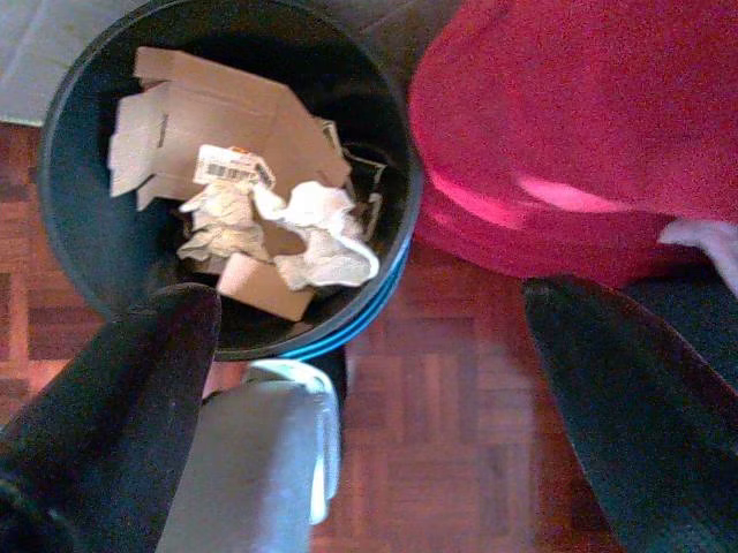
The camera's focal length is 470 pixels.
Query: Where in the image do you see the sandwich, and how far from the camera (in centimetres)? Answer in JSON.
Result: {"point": null, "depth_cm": null}
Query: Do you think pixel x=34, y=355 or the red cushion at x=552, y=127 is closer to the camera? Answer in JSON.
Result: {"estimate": "red cushion at x=552, y=127"}
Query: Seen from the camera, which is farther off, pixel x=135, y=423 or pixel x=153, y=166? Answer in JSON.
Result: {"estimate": "pixel x=153, y=166"}
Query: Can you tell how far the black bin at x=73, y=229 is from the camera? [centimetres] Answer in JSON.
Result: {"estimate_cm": 35.2}
